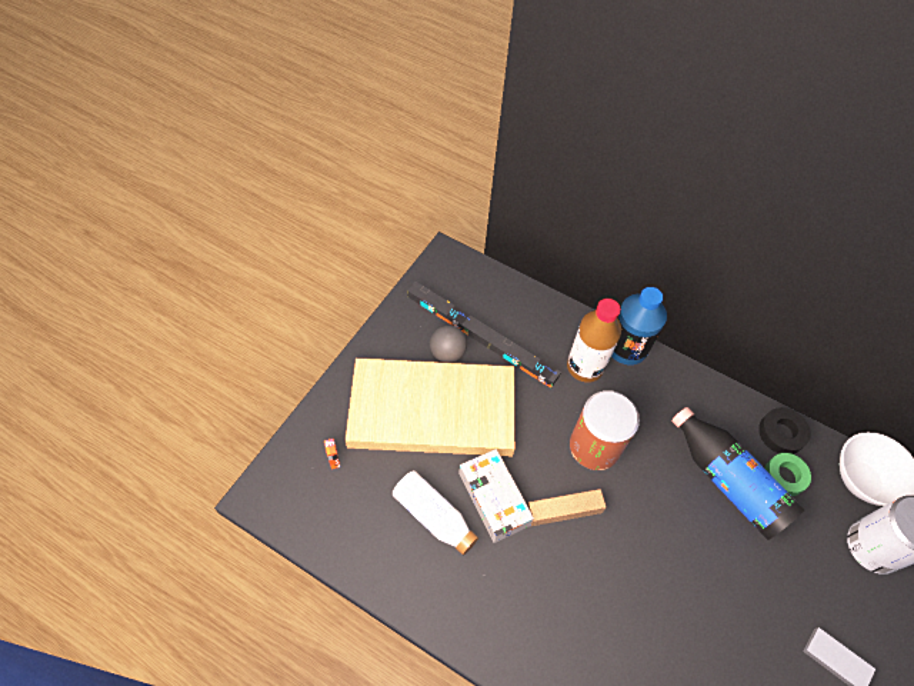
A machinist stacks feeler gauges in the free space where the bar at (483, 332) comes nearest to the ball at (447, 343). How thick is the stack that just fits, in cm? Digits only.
1.9
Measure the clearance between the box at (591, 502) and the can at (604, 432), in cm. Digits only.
3.5
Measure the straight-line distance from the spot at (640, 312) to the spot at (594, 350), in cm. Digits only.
8.6
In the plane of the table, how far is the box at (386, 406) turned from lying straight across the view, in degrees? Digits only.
2
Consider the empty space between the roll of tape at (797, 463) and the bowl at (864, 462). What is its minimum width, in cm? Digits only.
3.8
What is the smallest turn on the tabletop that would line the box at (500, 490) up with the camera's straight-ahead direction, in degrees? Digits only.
30
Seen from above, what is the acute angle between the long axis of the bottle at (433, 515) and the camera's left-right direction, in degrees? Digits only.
43
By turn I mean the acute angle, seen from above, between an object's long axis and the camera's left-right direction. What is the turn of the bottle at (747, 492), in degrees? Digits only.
54
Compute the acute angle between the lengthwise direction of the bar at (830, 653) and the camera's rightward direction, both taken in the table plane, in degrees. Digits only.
39
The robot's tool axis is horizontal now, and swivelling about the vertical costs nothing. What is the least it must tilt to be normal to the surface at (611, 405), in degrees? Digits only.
90
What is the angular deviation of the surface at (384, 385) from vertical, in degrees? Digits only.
90
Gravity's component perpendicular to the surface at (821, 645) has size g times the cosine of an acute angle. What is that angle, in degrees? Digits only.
0
